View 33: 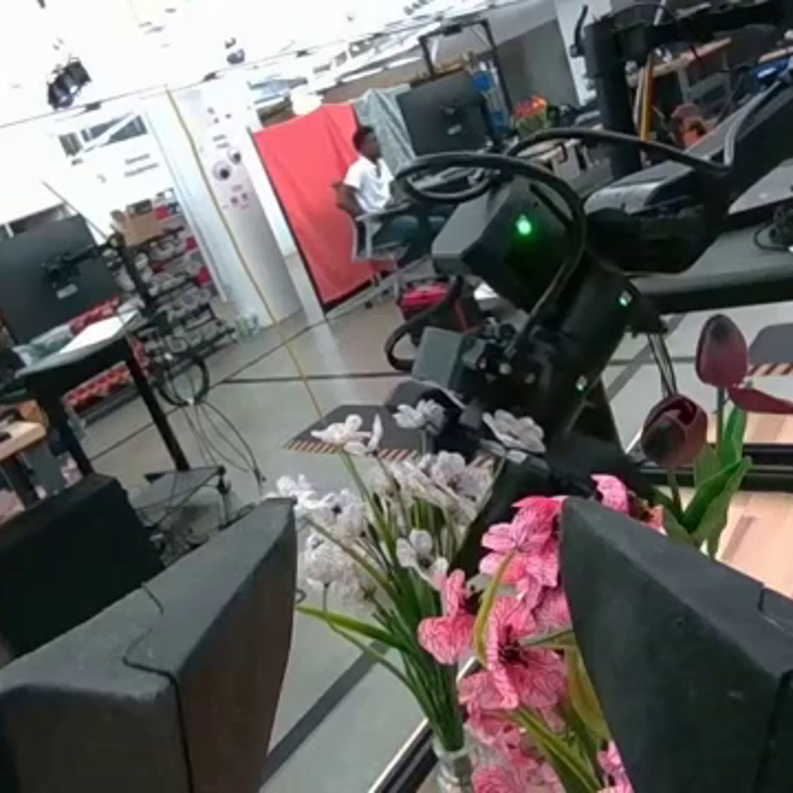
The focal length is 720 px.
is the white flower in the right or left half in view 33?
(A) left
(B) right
(B) right
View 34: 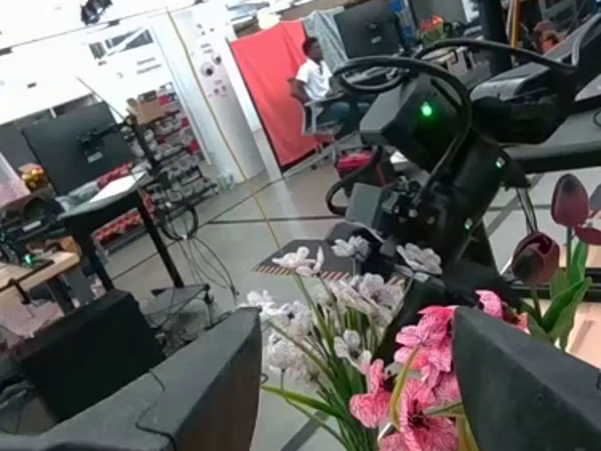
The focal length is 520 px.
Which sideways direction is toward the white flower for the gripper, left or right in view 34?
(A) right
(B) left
(A) right
